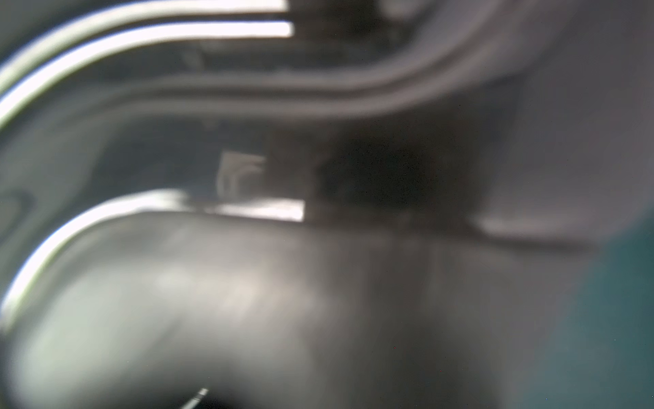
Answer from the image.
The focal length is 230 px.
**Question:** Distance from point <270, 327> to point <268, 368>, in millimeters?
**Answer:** 16 mm.

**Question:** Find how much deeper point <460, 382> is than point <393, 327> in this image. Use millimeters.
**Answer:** 71 mm.

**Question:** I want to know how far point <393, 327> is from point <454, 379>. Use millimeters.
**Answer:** 125 mm.

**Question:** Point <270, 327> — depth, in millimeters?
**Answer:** 114 mm.

